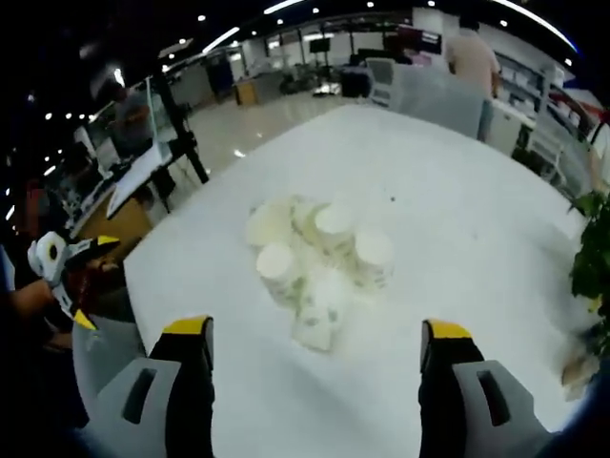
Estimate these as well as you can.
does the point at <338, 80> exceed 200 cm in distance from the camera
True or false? True.
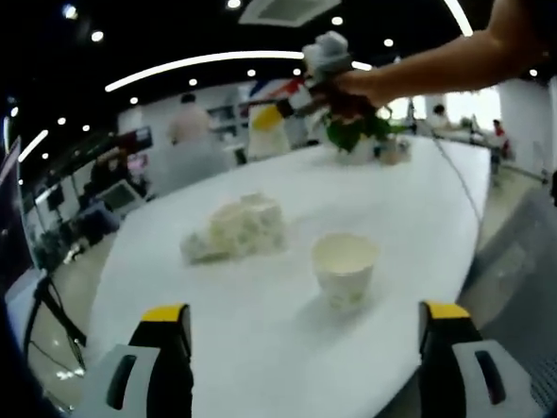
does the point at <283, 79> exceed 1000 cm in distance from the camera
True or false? False.
